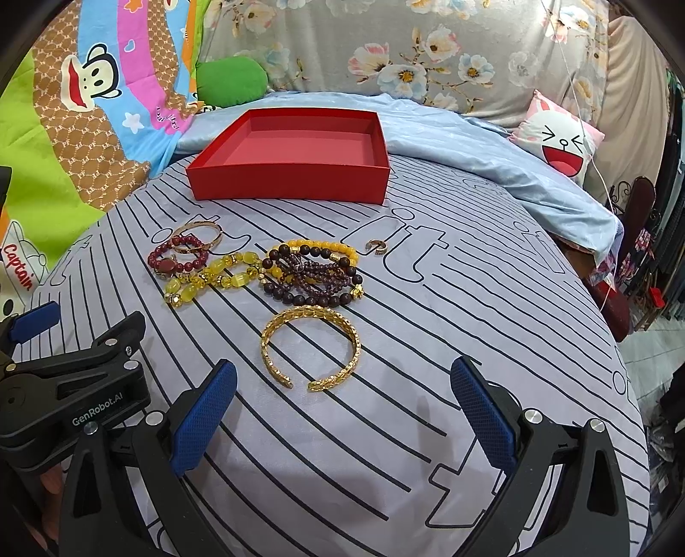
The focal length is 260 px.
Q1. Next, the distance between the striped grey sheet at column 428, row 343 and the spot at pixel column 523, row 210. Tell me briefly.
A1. Just about 36.0 centimeters.

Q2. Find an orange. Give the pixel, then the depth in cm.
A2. I don't see an orange.

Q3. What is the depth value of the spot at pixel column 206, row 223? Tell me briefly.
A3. Maybe 24.5 centimeters.

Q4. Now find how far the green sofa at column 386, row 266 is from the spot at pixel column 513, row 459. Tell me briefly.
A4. No green sofa in view, so I can't say.

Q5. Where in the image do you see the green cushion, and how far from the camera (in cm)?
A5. column 231, row 82, 75.7 centimeters

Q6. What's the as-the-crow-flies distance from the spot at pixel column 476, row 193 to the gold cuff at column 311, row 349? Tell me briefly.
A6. Around 35.8 centimeters, point to point.

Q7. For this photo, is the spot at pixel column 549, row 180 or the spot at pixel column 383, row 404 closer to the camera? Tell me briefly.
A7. The spot at pixel column 383, row 404, it seems.

